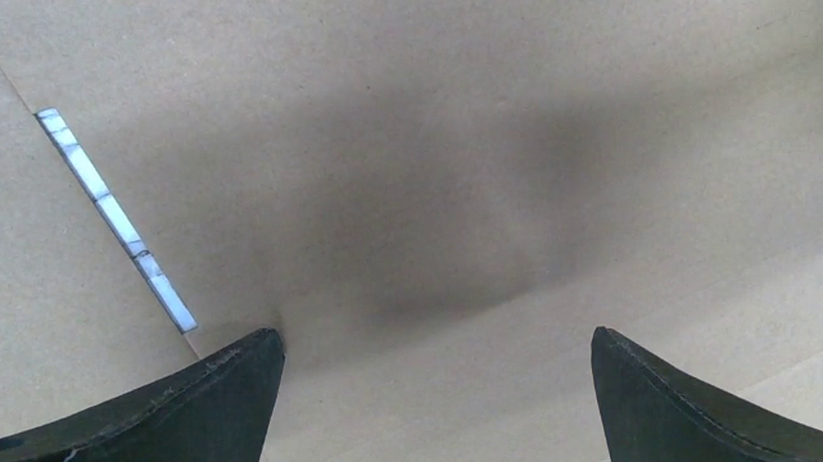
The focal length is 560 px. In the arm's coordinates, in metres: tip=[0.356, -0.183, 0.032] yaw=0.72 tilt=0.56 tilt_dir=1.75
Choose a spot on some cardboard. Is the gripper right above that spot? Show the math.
Cardboard: pixel (450, 159)
Spot straight below the gripper: (419, 314)
Error right in the picture ~ 0.010 m
Error up in the picture ~ 0.045 m
Picture right, in the arm's axes = (cos(yaw), sin(yaw)) = (cos(0.72), sin(0.72)) = (0.752, 0.659)
Picture up, in the arm's axes = (-sin(yaw), cos(yaw)) = (-0.659, 0.752)
Move = error right * picture right + error up * picture up = 0.010 * (0.752, 0.659) + 0.045 * (-0.659, 0.752) = (-0.022, 0.040) m
Goal = tip + move = (0.356, -0.183) + (-0.022, 0.040) = (0.334, -0.143) m
Distance to move = sqrt((-0.022)**2 + 0.040**2) = 0.046 m
Lined up (within 0.02 m)? 0.046 >= 0.02, so no
